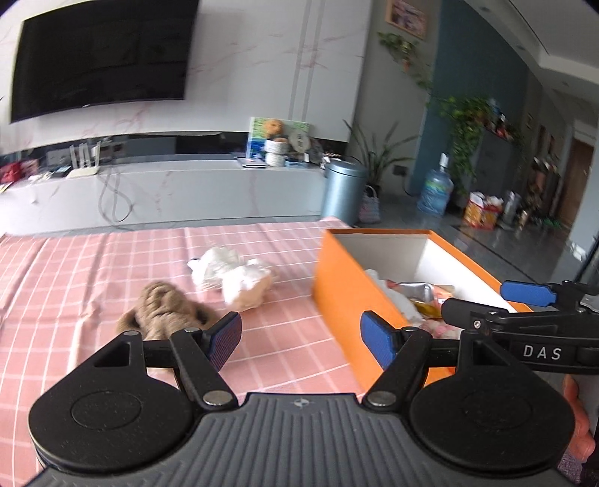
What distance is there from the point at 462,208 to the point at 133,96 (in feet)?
9.558

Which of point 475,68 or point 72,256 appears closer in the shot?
point 72,256

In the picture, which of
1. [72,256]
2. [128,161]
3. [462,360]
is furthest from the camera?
[128,161]

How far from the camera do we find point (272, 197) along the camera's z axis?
167.6 centimetres

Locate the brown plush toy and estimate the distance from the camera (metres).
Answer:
(163, 309), 0.281 metres

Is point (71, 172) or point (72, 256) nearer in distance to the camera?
point (72, 256)

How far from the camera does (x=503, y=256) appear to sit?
1.827 meters

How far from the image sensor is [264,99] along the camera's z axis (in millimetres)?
1582

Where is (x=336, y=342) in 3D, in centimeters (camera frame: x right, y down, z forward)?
(4.5, 12.0, 35.0)

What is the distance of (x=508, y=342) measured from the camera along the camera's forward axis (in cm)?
11.2

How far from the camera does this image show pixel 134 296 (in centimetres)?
35.6

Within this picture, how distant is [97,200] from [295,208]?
1211mm

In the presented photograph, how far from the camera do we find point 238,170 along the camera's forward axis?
4.947ft

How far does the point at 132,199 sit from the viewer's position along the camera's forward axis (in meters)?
1.315

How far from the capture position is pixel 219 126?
1.564 metres

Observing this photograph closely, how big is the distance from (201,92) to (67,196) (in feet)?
3.254

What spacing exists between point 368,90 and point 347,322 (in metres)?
2.044

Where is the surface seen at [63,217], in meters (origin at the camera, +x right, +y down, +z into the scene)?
(-1.349, -0.189, 1.147)

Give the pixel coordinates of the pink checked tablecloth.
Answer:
[93,269]
